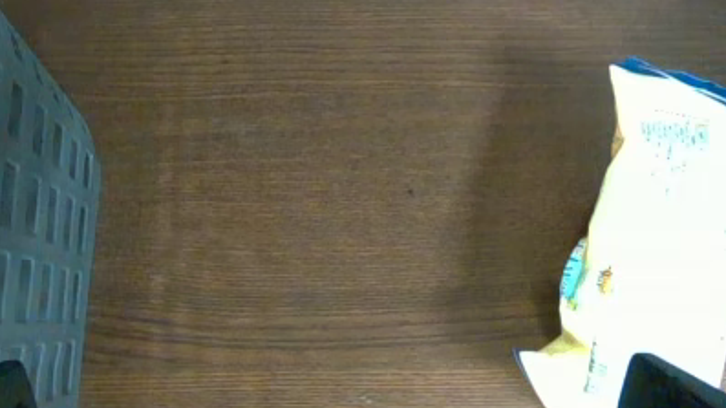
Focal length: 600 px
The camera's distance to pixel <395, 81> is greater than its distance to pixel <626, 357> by eight centimetres.
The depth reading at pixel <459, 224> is thirty-eight centimetres.
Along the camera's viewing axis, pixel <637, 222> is thirty-two centimetres out.
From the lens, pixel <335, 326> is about thirty-seven centimetres away.
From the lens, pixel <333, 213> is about thirty-eight centimetres away.
